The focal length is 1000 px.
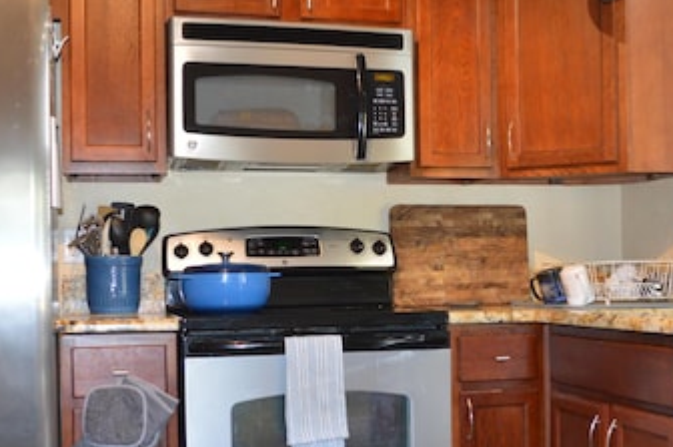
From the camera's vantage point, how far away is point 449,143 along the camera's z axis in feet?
11.3

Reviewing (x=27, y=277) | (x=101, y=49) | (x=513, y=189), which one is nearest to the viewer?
(x=27, y=277)

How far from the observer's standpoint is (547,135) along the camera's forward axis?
3.40 meters

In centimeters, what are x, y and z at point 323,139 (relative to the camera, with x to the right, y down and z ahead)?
(-4, -27, 329)

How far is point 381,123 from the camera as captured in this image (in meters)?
3.31

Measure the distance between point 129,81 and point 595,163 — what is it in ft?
5.03

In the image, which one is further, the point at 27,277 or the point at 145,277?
the point at 145,277

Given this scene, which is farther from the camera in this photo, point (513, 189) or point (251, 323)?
point (513, 189)

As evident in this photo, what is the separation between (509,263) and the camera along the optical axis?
11.6 feet

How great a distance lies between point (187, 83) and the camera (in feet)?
10.4

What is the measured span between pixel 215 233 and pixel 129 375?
0.74m

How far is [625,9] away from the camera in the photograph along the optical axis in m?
3.23

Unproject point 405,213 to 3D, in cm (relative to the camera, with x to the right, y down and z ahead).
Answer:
(24, -3, 353)

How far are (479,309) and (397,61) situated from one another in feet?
2.87

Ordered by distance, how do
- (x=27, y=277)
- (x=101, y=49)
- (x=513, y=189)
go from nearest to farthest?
(x=27, y=277) → (x=101, y=49) → (x=513, y=189)

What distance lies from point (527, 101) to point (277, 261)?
1015 millimetres

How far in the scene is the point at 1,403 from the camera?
2470mm

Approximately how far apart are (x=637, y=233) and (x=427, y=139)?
3.07 feet

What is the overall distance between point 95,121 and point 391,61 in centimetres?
97

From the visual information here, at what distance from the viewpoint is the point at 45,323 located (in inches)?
98.7

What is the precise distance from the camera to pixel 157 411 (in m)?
2.68

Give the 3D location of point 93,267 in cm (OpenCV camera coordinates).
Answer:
(-75, 14, 314)
